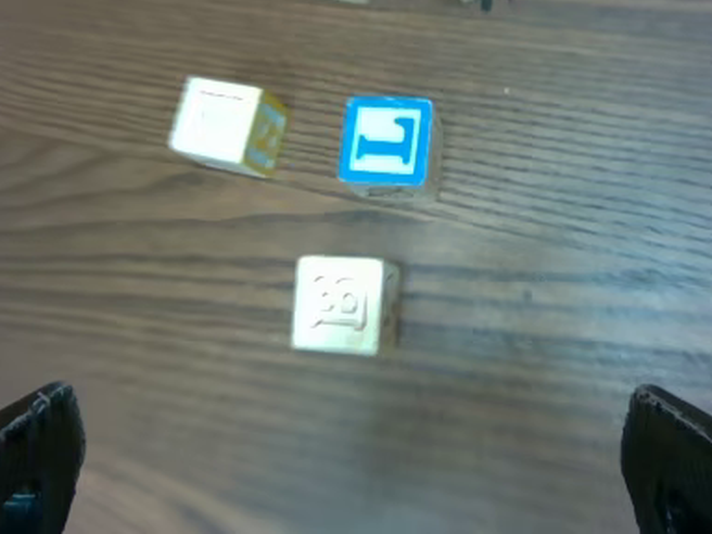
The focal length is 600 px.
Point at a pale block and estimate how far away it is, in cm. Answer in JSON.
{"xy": [347, 286], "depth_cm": 19.7}
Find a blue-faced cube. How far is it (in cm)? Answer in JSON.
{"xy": [388, 165], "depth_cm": 20.0}
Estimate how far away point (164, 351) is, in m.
0.243
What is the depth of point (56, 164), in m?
0.278
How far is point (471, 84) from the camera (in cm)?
23.0
